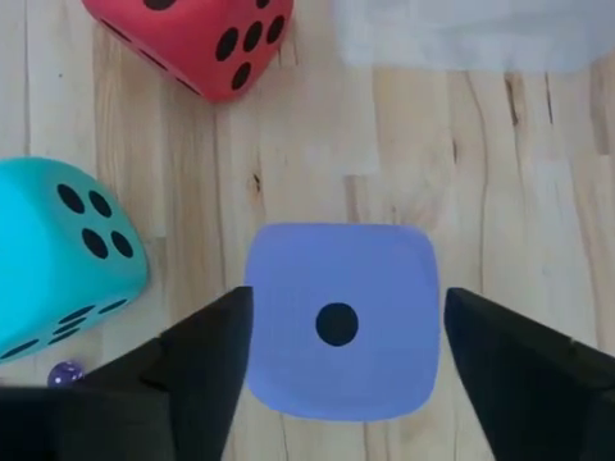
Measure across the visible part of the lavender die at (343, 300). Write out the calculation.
Actual span ~ 7.6 cm
Edges: (343, 226), (343, 419)
Span in the image = 419 - 226 = 193 px
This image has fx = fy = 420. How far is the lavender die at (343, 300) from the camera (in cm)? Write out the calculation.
Distance = focal length * actual span / span in the image = 420 * 7.6 / 193 = 16.5 cm
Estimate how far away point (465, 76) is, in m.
0.248
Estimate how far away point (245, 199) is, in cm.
25.4
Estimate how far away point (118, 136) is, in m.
0.262
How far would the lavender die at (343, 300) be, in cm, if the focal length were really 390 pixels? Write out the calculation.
Distance = focal length * actual span / span in the image = 390 * 7.6 / 193 = 15.4 cm
